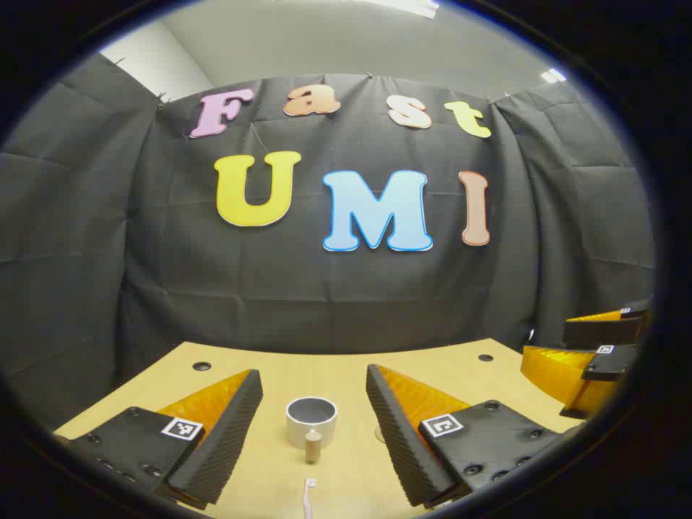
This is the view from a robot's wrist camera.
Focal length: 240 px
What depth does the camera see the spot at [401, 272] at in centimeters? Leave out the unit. 66
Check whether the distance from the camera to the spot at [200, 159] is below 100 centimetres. yes
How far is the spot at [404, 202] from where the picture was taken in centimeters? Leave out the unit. 64
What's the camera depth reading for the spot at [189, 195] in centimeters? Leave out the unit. 59
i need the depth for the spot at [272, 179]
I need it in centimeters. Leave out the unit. 62
